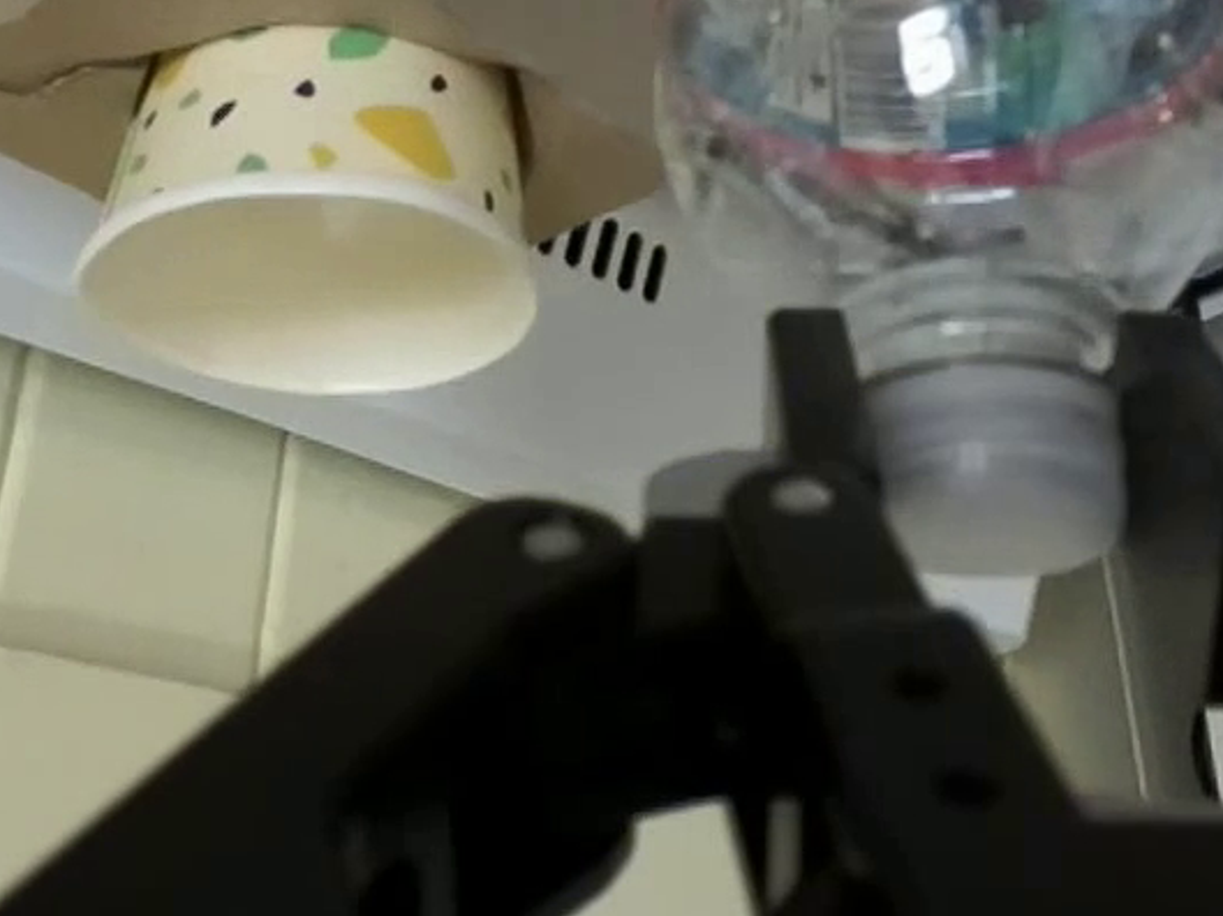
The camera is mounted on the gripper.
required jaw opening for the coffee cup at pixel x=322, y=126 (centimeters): 7.8
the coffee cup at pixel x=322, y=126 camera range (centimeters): 30.8
